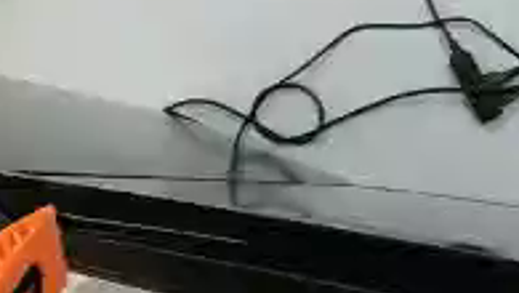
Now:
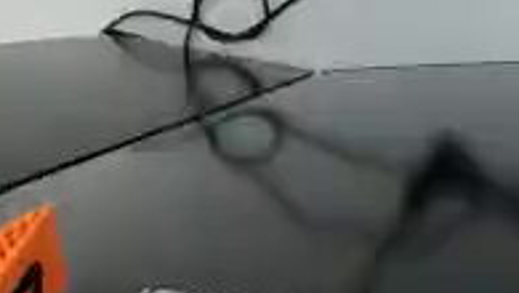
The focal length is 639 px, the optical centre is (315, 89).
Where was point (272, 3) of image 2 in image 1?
[327, 116]
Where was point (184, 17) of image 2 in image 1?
[243, 112]
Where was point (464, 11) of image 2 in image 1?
[502, 156]
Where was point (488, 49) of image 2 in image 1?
[518, 195]
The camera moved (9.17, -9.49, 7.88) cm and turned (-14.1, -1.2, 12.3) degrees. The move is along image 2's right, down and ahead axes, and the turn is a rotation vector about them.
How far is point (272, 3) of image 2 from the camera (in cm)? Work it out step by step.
In image 1: (327, 116)
Lens distortion: small
Corrected for the turn = (327, 116) rotated by (14.1, 1.2, -12.3) degrees = (329, -47)
Parallax in x = 329 - 272 = 57 px
Pixels from centre = 329 - 315 = 14 px
Depth = (focal length × move right - pixels from centre × move ahead) / parallax = (639 × 9.17 - 14 × 7.88) / 57 = (5859.63 - 110.32) / 57 = 5749.31 / 57 = 100.9 cm
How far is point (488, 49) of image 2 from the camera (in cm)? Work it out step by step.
In image 1: (518, 195)
Lens distortion: small
Corrected for the turn = (518, 195) rotated by (14.1, 1.2, -12.3) degrees = (534, -9)
Parallax in y = -9 - 49 = -58 px
Pixels from centre = -9 - 89 = -98 px
Depth = (focal length × move down - pixels from centre × move ahead) / parallax = (639 × (-9.49) - (-98) × 7.88) / (-58) = (-6064.11 - (-772.24)) / (-58) = -5291.87 / (-58) = 91.2 cm
